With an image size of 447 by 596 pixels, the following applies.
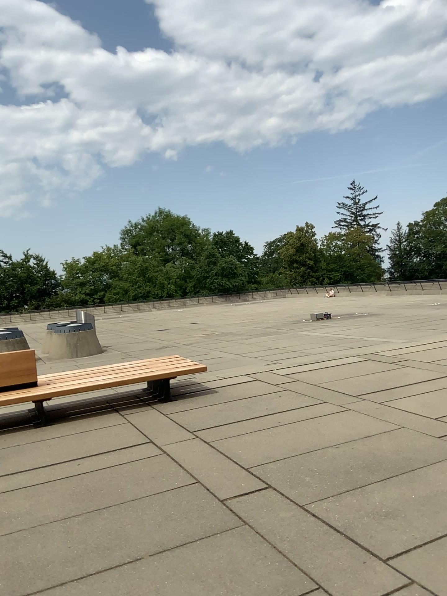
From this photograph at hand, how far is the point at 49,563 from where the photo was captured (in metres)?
2.75

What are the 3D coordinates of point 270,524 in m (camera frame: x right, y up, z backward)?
(0.28, -1.38, -3.00)

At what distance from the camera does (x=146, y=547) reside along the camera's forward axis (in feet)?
9.35

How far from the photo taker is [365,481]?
3496mm

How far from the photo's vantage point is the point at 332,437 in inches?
174

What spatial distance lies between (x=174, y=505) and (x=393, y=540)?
140cm

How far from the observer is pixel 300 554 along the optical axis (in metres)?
2.67

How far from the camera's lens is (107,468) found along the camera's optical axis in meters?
4.13

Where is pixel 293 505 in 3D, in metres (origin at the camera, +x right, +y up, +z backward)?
(0.45, -1.36, -3.22)

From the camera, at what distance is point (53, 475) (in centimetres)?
409

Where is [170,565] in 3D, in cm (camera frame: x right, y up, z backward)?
(-29, -144, -265)

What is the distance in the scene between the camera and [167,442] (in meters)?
4.64

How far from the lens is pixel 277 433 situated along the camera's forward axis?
15.2 ft

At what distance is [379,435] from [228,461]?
1406mm
